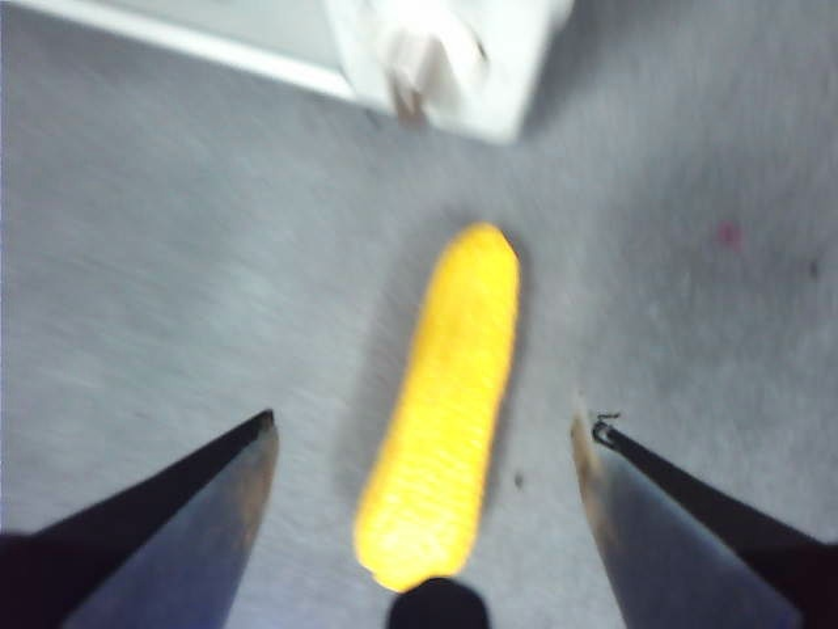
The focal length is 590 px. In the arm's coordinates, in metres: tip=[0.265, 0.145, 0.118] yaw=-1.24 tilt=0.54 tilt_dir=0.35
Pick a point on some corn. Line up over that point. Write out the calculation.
Corn: pixel (444, 408)
Where the gripper would land: (429, 422)
Offset right in the picture ≈ 0.005 m
Offset up in the picture ≈ 0.006 m
Picture right, in the arm's axes = (cos(yaw), sin(yaw)) = (cos(-1.24), sin(-1.24)) = (0.325, -0.946)
Picture up, in the arm's axes = (-sin(yaw), cos(yaw)) = (0.946, 0.325)
Move = offset right * picture right + offset up * picture up = 0.005 * (0.325, -0.946) + 0.006 * (0.946, 0.325) = (0.007, -0.003) m
New position = tip + move = (0.265, 0.145) + (0.007, -0.003) = (0.272, 0.142) m
Length of the move = sqrt(0.007^2 + (-0.003)^2) = 0.008 m
Lined up already (within 0.02 m)? 0.008 < 0.02, so yes
